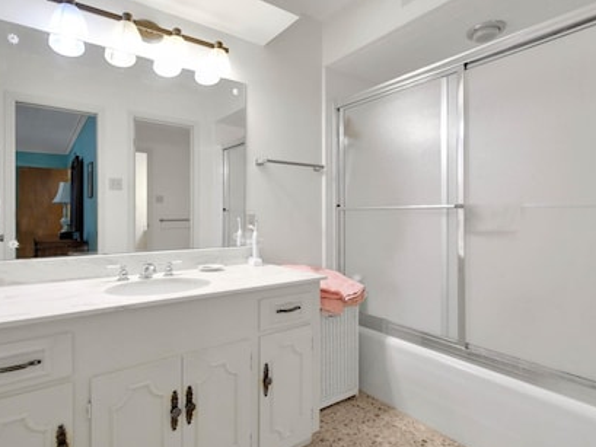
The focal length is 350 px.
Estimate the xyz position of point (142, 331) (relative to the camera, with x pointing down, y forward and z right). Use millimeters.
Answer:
(347, 1137, -507)

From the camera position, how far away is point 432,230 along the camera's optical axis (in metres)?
1.93

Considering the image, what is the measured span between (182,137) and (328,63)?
112cm

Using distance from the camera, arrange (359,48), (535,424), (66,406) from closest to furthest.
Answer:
(66,406) → (535,424) → (359,48)

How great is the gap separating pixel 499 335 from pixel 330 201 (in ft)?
3.98

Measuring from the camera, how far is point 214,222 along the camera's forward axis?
1.93 metres

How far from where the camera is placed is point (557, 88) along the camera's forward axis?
4.79 feet

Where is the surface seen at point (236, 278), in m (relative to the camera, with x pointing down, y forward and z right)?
(0.24, 1.55, -0.27)

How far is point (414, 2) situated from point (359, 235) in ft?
4.32

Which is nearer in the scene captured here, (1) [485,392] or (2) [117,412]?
(2) [117,412]

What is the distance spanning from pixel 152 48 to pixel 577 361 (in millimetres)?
2270

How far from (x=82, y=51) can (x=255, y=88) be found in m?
0.88

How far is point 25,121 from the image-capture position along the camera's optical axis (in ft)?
4.56

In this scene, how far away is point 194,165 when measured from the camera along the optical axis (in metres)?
1.85

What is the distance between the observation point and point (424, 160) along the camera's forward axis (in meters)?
1.95

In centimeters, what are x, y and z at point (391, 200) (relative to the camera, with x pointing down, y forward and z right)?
(-14, 212, 55)

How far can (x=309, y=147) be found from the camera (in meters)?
2.30

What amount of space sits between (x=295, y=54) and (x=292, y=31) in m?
0.14

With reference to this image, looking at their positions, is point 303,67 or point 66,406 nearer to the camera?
point 66,406

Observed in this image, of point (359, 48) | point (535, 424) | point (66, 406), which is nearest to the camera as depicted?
point (66, 406)

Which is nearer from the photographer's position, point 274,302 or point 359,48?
point 274,302

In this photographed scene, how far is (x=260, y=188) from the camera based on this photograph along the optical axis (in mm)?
2070

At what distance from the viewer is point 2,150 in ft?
4.40
